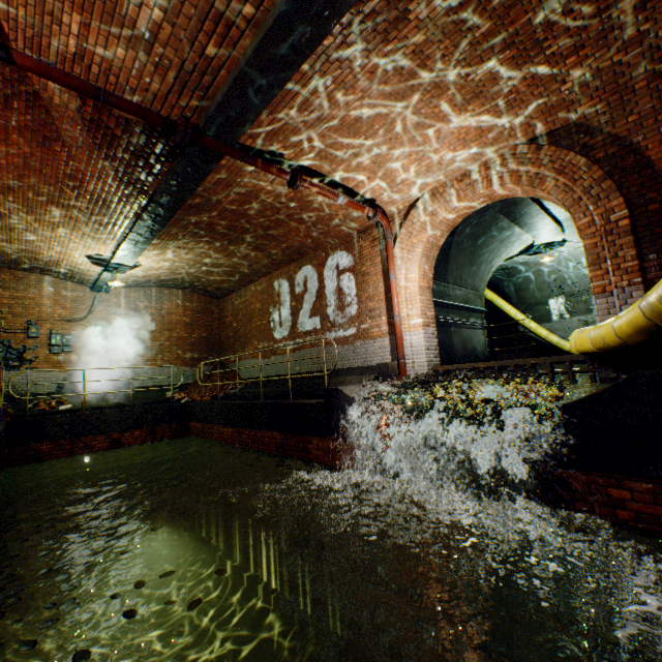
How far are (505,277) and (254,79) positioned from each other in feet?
45.8

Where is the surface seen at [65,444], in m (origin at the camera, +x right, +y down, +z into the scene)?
(-7.56, 3.23, 9.43)

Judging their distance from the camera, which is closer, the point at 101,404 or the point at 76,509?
the point at 76,509

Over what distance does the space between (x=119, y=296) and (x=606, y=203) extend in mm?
14739

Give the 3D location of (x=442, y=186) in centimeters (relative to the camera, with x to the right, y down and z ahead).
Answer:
(244, -317, 727)

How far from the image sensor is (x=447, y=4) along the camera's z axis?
3.87 m

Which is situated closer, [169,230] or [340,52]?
[340,52]

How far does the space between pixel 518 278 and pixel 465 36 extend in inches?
487

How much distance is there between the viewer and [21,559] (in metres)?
8.50

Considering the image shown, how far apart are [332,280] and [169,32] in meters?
6.67

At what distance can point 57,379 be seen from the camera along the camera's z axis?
11250 millimetres

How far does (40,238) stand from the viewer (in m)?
8.87

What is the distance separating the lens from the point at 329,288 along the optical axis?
10.0m

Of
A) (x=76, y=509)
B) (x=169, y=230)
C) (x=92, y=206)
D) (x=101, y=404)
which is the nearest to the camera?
(x=92, y=206)

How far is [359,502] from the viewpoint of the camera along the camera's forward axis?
5898 millimetres

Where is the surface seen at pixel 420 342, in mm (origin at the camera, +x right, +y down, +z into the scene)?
(2090, 278, 7730)

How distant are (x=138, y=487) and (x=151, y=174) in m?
9.36

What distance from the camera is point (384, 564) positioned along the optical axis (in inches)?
215

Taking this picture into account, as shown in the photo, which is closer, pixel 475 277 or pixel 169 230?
pixel 169 230

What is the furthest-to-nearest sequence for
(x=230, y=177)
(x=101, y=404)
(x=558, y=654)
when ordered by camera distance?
(x=101, y=404), (x=230, y=177), (x=558, y=654)

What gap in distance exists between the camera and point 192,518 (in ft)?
37.1

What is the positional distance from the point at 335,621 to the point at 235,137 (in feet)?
28.5

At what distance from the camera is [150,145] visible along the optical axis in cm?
552
